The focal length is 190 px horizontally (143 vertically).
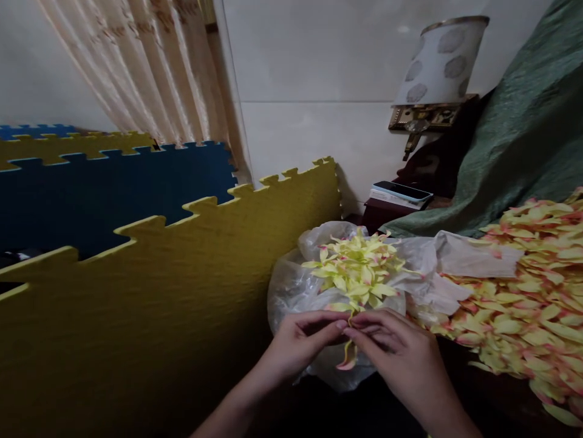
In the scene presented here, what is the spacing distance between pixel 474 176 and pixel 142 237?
572 mm

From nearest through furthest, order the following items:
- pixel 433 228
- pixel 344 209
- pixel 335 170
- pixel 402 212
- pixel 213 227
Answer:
1. pixel 213 227
2. pixel 433 228
3. pixel 402 212
4. pixel 335 170
5. pixel 344 209

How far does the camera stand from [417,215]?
0.456 metres

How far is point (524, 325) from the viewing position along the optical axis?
0.866 ft

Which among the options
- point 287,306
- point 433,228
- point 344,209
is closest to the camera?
point 287,306

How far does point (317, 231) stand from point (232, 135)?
0.764 meters

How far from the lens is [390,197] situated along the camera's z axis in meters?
0.528

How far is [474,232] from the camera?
0.409 meters

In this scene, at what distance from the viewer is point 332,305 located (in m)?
0.342

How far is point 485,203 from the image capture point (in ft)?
1.296

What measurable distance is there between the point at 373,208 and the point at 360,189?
17.5cm

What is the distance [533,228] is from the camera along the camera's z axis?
10.91 inches

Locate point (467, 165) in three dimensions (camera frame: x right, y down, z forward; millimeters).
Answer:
(365, -147, 366)

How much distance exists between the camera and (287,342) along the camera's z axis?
0.224 m

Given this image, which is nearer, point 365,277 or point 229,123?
point 365,277

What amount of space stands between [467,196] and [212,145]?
92.1cm

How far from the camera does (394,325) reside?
0.192m

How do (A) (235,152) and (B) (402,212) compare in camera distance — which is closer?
(B) (402,212)

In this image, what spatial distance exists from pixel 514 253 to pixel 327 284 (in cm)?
32.3

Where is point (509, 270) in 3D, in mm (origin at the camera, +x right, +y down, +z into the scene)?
(343, 107, 269)

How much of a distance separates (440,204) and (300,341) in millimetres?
523

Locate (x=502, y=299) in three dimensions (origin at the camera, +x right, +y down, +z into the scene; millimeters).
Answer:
(369, 187, 298)
